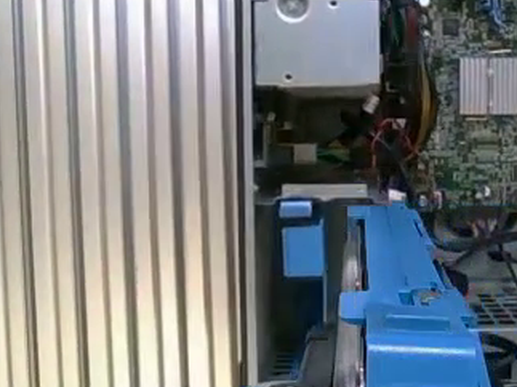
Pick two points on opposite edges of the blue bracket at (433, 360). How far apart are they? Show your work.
Real size: about 2.1 cm
Edge pixels: (365, 368), (482, 356)
Apparent size = sqrt((482 - 365)^2 + (368 - 356)^2) = 118 px
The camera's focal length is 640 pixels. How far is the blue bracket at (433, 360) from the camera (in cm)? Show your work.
Distance from the camera = focal length * real size / apparent size = 640 * 2.1 / 118 = 11.4 cm
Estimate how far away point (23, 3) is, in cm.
49.1
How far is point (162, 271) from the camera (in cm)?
50.1
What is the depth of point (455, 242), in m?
0.472
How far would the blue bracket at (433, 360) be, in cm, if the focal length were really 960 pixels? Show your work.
Distance from the camera = focal length * real size / apparent size = 960 * 2.1 / 118 = 17.1 cm
